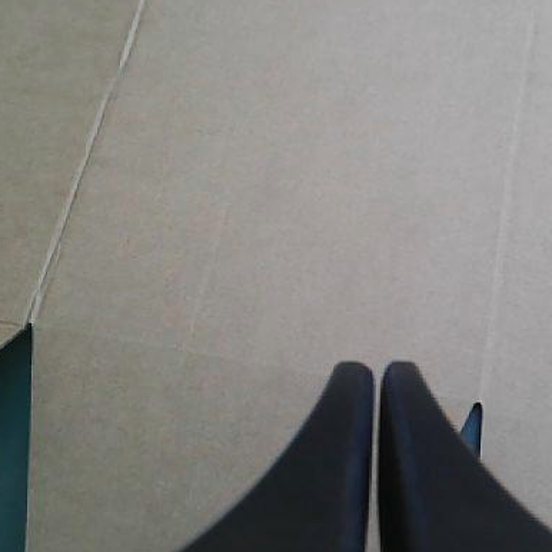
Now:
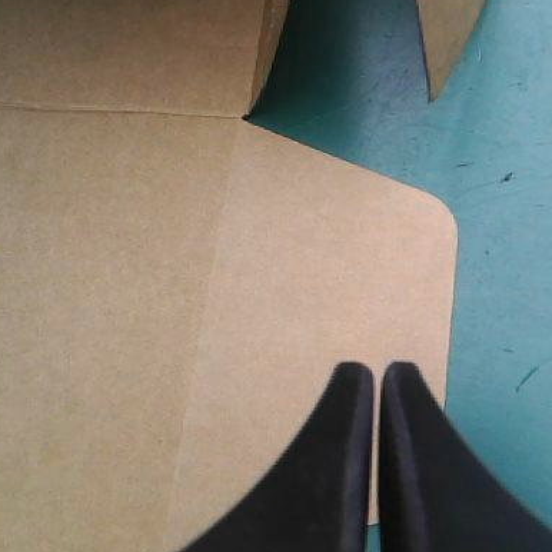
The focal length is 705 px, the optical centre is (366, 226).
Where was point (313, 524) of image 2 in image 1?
on the gripper
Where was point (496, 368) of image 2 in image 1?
hidden
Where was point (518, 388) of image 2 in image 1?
hidden
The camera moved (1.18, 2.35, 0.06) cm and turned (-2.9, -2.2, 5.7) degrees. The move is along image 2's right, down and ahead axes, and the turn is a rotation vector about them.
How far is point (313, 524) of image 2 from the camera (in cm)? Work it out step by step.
Same point in image 1: it moves with the camera, so can't triangulate
Depth by eye ≈ 7.2 cm
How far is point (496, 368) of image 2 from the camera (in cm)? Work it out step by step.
Same point in image 1: hidden, so can't triangulate
Depth by eye ≈ 26.4 cm
